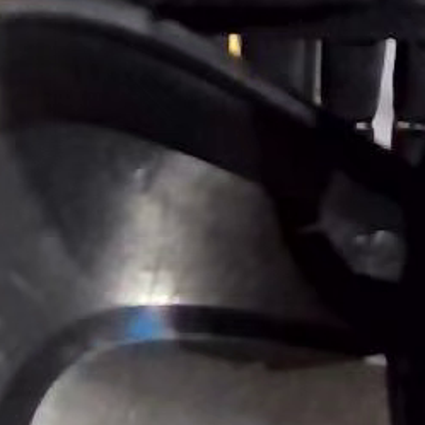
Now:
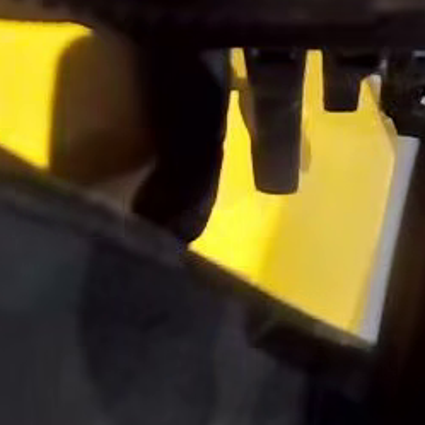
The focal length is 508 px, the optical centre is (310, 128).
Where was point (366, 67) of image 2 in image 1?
on the gripper
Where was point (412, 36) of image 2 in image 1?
on the gripper
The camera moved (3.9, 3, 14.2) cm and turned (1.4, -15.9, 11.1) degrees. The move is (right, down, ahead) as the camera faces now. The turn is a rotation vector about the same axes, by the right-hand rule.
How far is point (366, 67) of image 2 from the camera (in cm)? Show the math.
Match in image 1: it moves with the camera, so can't triangulate
Depth ≈ 10.6 cm
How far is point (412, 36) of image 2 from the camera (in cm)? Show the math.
Match in image 1: it moves with the camera, so can't triangulate
Depth ≈ 6.1 cm
